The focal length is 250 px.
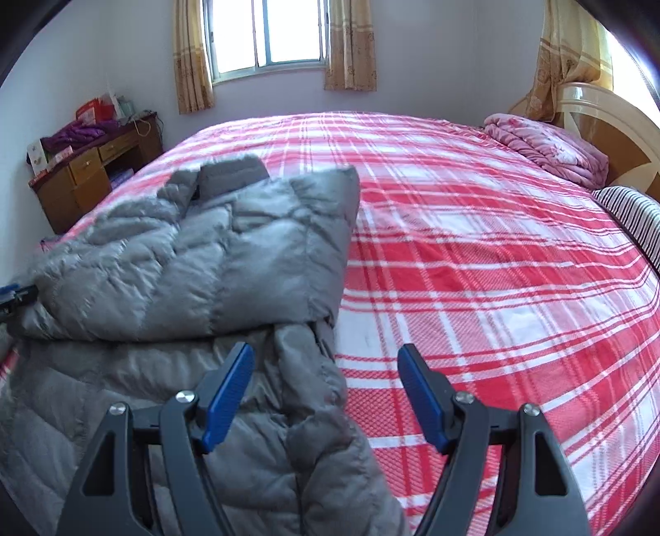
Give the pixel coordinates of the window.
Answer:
(268, 32)

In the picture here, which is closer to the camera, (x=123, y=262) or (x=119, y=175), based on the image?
(x=123, y=262)

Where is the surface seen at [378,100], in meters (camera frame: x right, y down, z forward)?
(0.455, -1.466, 1.640)

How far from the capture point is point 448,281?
0.229m

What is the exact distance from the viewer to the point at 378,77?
149.1cm

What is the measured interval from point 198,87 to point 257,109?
57.2 centimetres

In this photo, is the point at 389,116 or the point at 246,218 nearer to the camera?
the point at 246,218

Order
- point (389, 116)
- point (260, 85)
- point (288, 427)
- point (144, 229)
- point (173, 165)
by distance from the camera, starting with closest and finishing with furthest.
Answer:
1. point (288, 427)
2. point (144, 229)
3. point (173, 165)
4. point (389, 116)
5. point (260, 85)

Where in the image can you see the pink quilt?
(548, 144)

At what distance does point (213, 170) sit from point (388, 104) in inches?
77.39

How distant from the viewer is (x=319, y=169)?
43.8cm

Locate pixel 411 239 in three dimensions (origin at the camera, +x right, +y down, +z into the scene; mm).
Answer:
(104, -48, 280)

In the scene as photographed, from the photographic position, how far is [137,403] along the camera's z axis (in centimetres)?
12.3

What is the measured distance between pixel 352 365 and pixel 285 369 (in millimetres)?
57

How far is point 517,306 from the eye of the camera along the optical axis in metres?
0.199

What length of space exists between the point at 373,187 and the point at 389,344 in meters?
0.283

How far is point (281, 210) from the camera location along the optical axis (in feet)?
0.795

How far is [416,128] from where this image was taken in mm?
799

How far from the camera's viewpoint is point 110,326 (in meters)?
0.156

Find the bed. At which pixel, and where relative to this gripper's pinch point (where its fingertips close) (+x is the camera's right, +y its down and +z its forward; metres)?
(474,256), offset (0.177, -0.065, 0.127)
